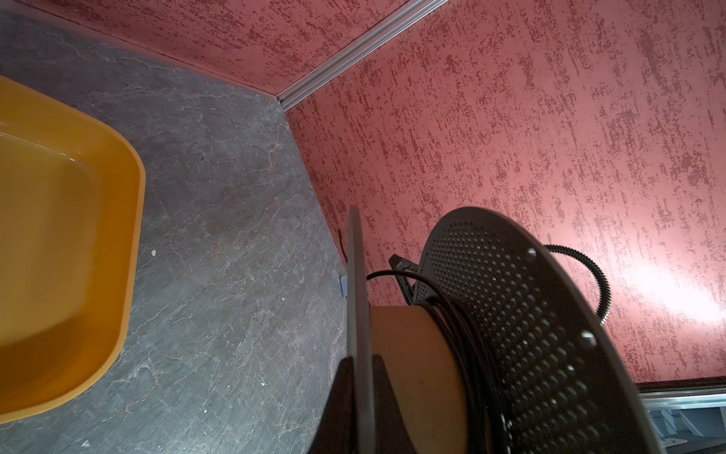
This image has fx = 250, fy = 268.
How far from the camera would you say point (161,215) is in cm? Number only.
35.3
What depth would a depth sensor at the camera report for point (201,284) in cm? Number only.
37.2
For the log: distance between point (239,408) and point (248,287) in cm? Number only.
16.5
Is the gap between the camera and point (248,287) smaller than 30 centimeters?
No.
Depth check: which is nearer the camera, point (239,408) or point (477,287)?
point (477,287)
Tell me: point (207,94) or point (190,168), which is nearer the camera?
point (190,168)
